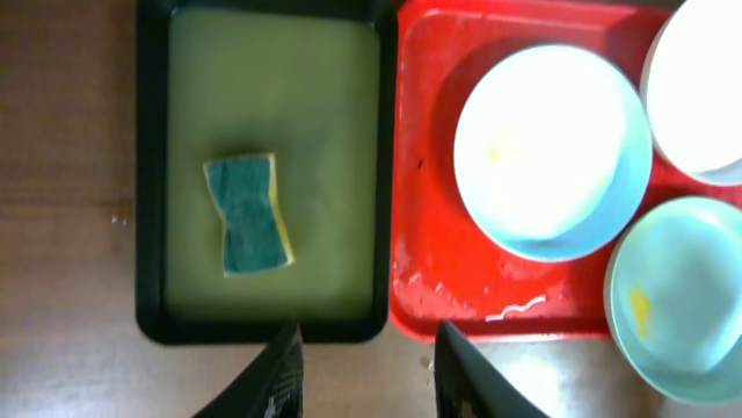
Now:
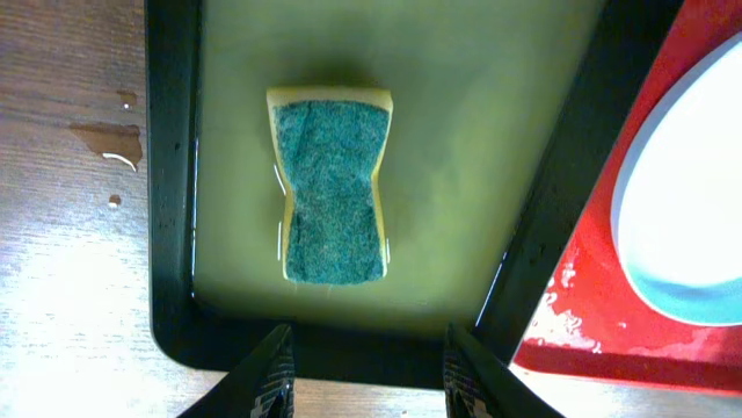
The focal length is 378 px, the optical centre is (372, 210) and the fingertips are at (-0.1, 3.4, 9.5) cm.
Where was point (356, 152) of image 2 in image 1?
[254, 184]
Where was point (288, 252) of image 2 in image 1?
[223, 254]
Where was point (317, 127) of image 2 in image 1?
[229, 173]
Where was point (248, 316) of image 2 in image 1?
[203, 318]
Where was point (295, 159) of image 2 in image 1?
[220, 194]
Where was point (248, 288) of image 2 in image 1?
[202, 297]
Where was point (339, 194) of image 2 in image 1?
[249, 211]
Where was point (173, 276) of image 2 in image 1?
[151, 287]
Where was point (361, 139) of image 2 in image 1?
[255, 176]
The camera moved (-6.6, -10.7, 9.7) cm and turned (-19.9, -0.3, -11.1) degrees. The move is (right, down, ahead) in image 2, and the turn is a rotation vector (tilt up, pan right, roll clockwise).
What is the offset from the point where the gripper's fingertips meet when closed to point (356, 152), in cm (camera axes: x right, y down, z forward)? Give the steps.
In image 1: (254, 184)
Lens distortion: small
With the camera's turn undone = (254, 184) rotated by (19.9, 0.3, 11.1) degrees = (266, 18)
Shift in y = 18 - 152 = -134 px
Pixels from centre = 18 - 210 = -192 px
Depth = (focal length * move down - pixels from centre * move ahead) / shift = (378 * (-10.7) - (-192) * 9.7) / (-134) = (-4044.6 - (-1862.4)) / (-134) = -2182.2 / (-134) = 16.3 cm
Right of the camera = (x - centre x) * depth / focal length = (356 - 372) * 16.3 / 378 = -0.7 cm
Down from the camera = (y - centre y) * depth / focal length = (152 - 210) * 16.3 / 378 = -2.5 cm
Offset = (right, down, depth) - fingertips = (-0.7, -2.5, 16.3) - (-0.1, 3.4, 9.5) = (-0.6, -5.9, 6.8) cm
Between the fingers? no
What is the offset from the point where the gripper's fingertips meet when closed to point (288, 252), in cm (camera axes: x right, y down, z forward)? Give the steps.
In image 1: (223, 254)
Lens distortion: small
With the camera's turn undone = (223, 254) rotated by (19.9, 0.3, 11.1) degrees = (227, 91)
Shift in y = 91 - 252 = -161 px
Pixels from centre = 91 - 210 = -119 px
Depth = (focal length * move down - pixels from centre * move ahead) / shift = (378 * (-10.7) - (-119) * 9.7) / (-161) = (-4044.6 - (-1154.3)) / (-161) = -2890.3 / (-161) = 18.0 cm
Right of the camera = (x - centre x) * depth / focal length = (288 - 372) * 18.0 / 378 = -4.0 cm
Down from the camera = (y - centre y) * depth / focal length = (252 - 210) * 18.0 / 378 = 2.0 cm
Offset = (right, down, depth) - fingertips = (-4.0, 2.0, 18.0) - (-0.1, 3.4, 9.5) = (-3.9, -1.4, 8.5) cm
Between the fingers? no
